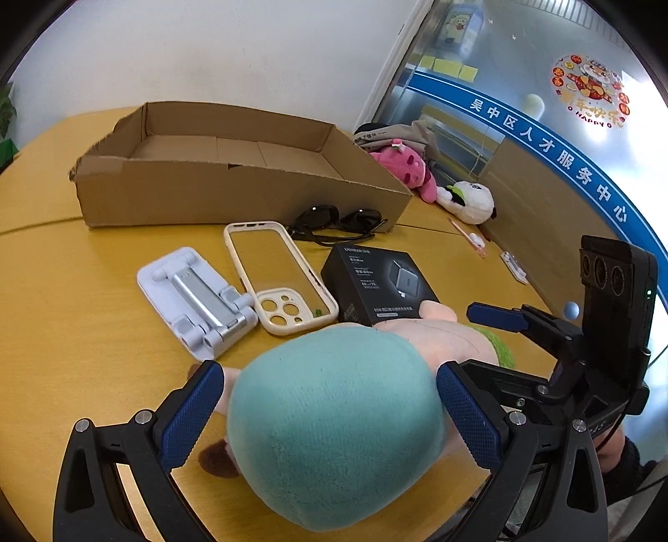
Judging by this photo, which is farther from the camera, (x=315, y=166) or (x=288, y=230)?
(x=315, y=166)

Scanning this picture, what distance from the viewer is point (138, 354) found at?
0.147 m

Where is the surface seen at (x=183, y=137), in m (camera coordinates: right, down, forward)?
(-0.310, -0.315, 0.407)

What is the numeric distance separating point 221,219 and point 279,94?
86.3cm

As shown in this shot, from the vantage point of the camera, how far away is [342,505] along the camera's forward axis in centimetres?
7.4

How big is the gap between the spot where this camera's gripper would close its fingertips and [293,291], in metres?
0.109

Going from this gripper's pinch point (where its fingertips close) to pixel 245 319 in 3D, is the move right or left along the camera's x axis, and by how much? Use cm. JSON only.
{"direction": "left", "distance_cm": 6.0}

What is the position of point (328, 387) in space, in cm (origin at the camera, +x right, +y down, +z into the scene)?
(-0.1, 3.6, 8.7)

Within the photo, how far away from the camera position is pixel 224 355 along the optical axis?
0.175 m

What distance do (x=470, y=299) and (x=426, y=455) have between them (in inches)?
13.97

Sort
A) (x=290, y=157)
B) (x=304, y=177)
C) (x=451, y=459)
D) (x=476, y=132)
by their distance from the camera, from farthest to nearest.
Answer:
(x=476, y=132) → (x=290, y=157) → (x=304, y=177) → (x=451, y=459)

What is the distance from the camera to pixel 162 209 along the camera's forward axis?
22.9 centimetres

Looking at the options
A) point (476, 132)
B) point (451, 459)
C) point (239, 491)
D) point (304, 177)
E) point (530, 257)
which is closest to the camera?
point (239, 491)

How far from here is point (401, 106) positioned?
93.7 centimetres

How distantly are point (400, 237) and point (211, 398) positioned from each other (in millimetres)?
399

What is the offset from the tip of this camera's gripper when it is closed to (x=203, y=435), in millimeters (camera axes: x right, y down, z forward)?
(-82, 62, 1)

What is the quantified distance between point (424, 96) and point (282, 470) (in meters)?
1.227

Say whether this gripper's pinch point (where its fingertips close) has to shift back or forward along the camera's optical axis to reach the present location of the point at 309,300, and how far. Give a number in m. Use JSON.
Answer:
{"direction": "forward", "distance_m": 0.102}

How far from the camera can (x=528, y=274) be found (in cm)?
59.7

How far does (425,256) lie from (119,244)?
0.442 metres

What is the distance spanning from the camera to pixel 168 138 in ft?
1.269

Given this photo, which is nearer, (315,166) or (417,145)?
(315,166)

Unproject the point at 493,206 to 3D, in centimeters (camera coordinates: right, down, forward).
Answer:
(46.9, -23.1, 60.2)

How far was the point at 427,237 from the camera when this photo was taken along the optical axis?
0.473 meters

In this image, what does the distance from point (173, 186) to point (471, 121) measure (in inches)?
37.36

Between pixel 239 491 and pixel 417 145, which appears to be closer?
pixel 239 491

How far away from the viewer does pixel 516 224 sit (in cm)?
61.5
